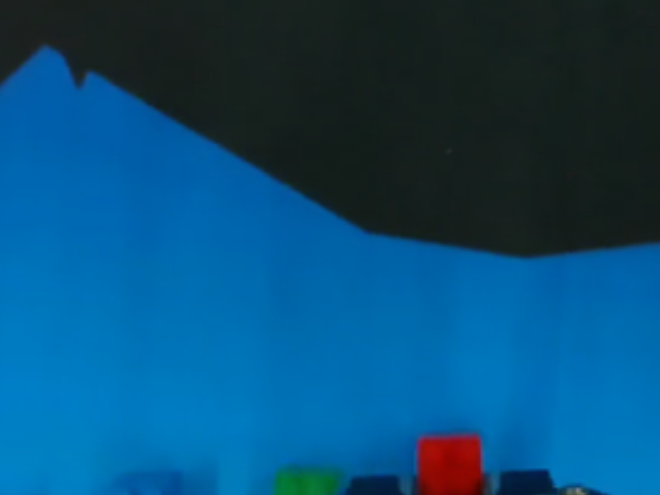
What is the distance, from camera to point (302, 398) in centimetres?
30.2

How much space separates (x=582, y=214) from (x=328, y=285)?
7.3 centimetres

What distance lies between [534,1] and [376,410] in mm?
123

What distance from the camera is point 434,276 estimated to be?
11.76 inches

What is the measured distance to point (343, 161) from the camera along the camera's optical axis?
0.304m

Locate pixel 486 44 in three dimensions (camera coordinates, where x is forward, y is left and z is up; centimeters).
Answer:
(30.1, -4.4, 5.7)

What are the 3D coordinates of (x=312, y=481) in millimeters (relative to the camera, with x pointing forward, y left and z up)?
(299, 5, -64)

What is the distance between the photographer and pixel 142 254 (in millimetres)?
310

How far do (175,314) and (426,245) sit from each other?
0.237ft

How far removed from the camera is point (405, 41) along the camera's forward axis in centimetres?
30.3

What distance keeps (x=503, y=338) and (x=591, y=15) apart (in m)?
0.094

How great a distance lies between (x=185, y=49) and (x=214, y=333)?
80 millimetres

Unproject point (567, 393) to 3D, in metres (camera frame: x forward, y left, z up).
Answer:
(0.290, -0.065, -0.040)

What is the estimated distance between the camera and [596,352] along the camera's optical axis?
0.290 metres

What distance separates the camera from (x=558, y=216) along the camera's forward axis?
0.965 feet

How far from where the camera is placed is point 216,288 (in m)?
0.307

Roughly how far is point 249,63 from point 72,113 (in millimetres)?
51

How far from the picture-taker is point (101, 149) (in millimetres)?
310
